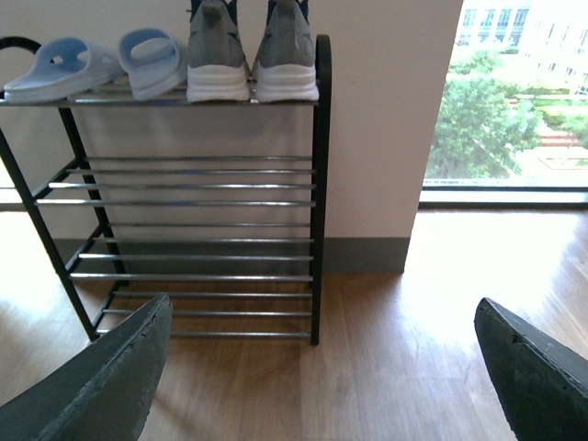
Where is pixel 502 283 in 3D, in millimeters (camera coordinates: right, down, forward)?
(519, 146, 908)

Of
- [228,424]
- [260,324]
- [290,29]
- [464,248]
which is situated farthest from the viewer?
[464,248]

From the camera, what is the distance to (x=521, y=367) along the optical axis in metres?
0.08

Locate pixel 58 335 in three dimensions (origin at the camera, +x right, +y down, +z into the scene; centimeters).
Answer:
(-50.0, 23.5, 76.7)

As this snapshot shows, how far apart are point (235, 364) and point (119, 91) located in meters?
0.52

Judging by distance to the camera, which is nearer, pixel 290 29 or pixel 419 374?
pixel 290 29

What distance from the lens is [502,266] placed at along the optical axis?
965 mm

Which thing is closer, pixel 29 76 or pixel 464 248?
pixel 29 76

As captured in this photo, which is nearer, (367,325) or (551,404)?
(551,404)

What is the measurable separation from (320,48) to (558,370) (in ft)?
1.66

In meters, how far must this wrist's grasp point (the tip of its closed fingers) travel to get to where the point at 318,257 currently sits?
0.52

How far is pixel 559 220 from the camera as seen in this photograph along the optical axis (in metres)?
1.16

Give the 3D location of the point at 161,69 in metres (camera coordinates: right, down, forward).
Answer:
(-0.179, -0.209, 0.488)

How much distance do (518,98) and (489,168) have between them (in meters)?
0.22

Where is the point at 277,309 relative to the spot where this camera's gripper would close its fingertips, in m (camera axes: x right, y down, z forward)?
(-0.044, 0.166, 0.718)

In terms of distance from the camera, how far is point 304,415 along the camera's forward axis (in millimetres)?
623

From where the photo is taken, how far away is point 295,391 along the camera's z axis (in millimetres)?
660

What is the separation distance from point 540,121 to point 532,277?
0.48 metres

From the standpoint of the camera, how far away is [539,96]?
1.03 m

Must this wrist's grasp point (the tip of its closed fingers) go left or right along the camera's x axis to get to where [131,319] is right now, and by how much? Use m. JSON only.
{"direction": "left", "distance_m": 0.046}

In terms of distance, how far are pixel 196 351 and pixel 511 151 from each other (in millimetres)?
1070

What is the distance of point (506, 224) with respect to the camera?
3.743 feet

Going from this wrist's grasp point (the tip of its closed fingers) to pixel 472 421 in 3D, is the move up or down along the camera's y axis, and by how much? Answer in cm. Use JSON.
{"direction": "down", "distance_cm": 31.0}

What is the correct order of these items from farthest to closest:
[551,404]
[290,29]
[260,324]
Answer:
[260,324] → [290,29] → [551,404]

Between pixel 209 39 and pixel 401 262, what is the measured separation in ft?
2.26

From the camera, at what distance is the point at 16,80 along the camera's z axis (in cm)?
49.4

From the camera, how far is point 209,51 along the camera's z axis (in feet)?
1.51
